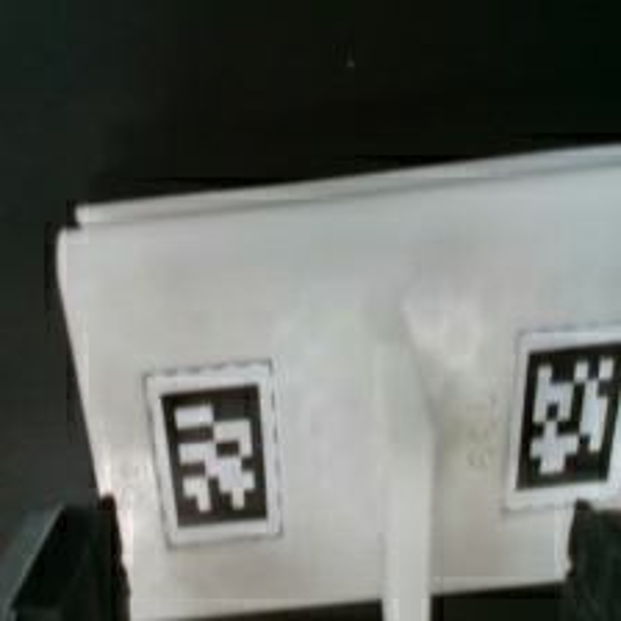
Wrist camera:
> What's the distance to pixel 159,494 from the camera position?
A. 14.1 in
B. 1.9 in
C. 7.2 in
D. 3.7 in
D. 3.7 in
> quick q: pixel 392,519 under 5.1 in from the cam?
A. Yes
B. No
A. Yes
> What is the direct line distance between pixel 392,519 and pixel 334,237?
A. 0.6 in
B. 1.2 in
B. 1.2 in
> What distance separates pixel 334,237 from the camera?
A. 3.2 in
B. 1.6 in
A. 3.2 in
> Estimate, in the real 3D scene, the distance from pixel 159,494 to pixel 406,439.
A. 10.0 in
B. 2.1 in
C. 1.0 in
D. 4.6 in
B. 2.1 in
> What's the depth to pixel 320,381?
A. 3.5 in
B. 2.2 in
A. 3.5 in
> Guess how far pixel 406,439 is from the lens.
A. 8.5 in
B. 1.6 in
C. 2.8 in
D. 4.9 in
C. 2.8 in
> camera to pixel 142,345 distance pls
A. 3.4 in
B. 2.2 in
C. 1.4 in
A. 3.4 in
